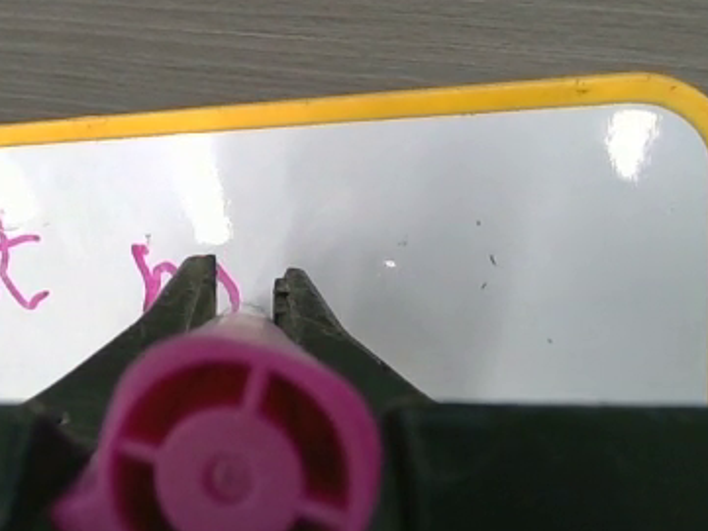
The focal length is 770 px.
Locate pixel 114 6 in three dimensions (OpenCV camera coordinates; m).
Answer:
(-0.124, -0.134, 0.378)

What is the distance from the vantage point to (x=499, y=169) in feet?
0.568

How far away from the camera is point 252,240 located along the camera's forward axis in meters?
0.191

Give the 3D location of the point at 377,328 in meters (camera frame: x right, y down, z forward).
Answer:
(0.005, 0.015, 0.190)

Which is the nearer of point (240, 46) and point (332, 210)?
point (332, 210)

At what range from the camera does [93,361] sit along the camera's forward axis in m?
0.093

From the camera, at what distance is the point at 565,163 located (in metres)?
0.170

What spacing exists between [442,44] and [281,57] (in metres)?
0.073

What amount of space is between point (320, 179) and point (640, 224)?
0.070m

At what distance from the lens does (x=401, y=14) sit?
33.7 cm

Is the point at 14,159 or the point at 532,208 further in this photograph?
the point at 14,159

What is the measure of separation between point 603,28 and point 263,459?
1.008 feet

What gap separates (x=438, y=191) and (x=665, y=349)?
5.8 cm

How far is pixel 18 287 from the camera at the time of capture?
211 millimetres

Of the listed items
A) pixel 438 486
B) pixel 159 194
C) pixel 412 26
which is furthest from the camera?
pixel 412 26

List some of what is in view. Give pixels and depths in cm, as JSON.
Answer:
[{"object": "purple marker", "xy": [220, 477], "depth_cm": 4.7}]

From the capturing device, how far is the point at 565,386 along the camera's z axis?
18.2cm

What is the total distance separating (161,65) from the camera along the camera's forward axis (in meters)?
0.361
